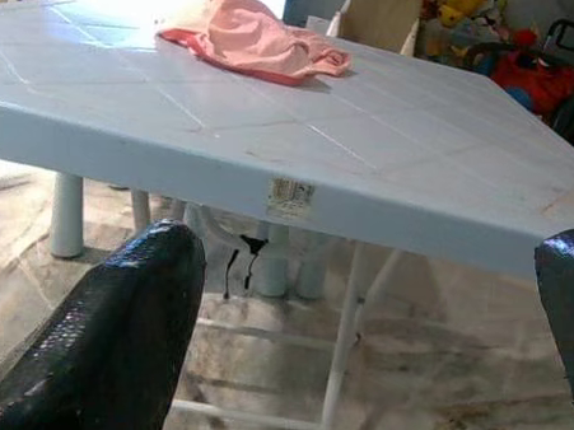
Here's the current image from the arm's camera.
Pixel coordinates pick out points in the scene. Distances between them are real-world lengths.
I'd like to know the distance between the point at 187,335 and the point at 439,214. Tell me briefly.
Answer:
Estimated: 0.309 meters.
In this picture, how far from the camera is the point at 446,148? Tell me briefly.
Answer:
Maybe 0.523 meters.
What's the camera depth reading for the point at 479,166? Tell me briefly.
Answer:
Roughly 0.497 meters.
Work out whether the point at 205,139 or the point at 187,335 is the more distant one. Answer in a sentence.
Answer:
It's the point at 205,139.
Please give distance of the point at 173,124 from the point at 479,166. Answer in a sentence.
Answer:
My estimate is 0.292 meters.
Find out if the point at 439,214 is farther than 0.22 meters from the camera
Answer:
Yep
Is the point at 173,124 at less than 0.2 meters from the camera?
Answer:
Nope
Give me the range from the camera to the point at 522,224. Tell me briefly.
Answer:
Around 0.386 meters.
